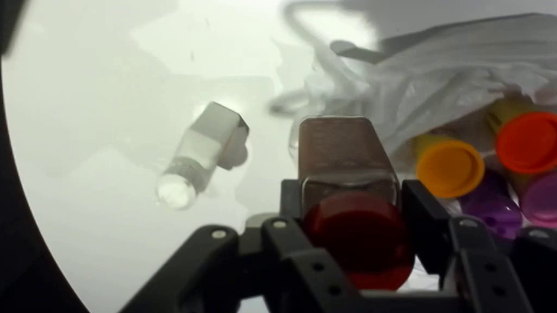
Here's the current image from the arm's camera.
Q1. Estimate depth: the dark purple container seen at (490,207).
A) 19.9 in
B) 12.9 in
A1. B) 12.9 in

Q2. Depth order question: does the brown square bottle seen at (339,148) come after the spot at pixel (130,8) going away from the camera?
A) Yes
B) No
A2. B) No

Q3. depth of the spot at pixel (446,265)
A) 2.1 in
B) 5.0 in
C) 7.7 in
D) 3.2 in
A3. B) 5.0 in

Q4. Please give distance of the brown square bottle seen at (339,148) from the spot at pixel (137,298).
A) 4.8 in
B) 3.1 in
A4. A) 4.8 in

Q5. Based on this photo, what's the distance between the spot at pixel (427,52) and the dark purple container seen at (490,207)?
A) 11.7 in
B) 2.8 in
C) 1.4 in
D) 5.7 in
A5. D) 5.7 in

Q6. Which is the far one, the spot at pixel (100,171) or the spot at pixel (100,40)?
A) the spot at pixel (100,171)
B) the spot at pixel (100,40)
A6. A) the spot at pixel (100,171)

Q7. closer one? the spot at pixel (137,298) / the spot at pixel (427,52)
A) the spot at pixel (427,52)
B) the spot at pixel (137,298)
A7. B) the spot at pixel (137,298)

